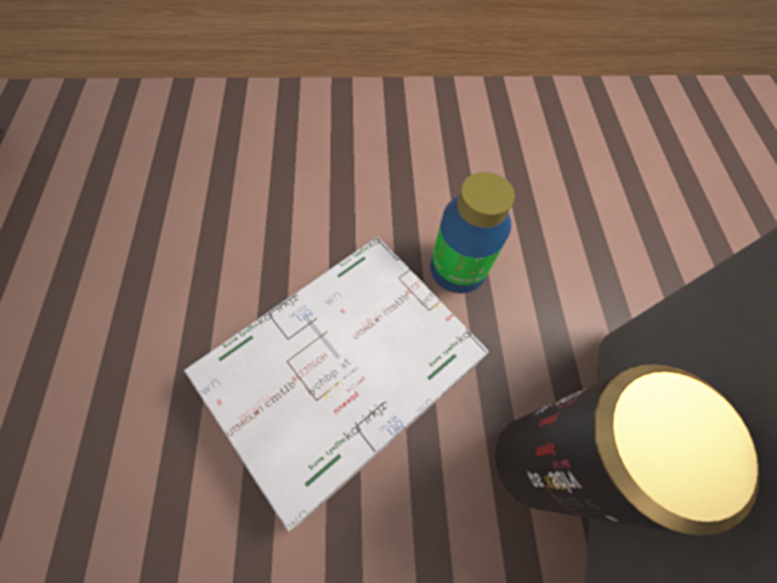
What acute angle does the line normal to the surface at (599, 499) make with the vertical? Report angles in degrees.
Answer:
~90 degrees
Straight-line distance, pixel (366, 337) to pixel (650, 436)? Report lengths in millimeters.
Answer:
~155 mm
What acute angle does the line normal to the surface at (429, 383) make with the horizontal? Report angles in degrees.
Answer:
~90 degrees
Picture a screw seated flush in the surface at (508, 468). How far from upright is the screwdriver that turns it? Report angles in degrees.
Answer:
~90 degrees
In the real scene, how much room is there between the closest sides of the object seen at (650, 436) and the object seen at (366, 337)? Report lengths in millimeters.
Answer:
~40 mm
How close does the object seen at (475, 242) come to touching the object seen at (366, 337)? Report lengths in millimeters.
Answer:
~21 mm
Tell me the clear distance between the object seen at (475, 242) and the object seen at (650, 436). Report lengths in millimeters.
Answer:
~93 mm
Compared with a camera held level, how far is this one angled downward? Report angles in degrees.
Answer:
~65 degrees
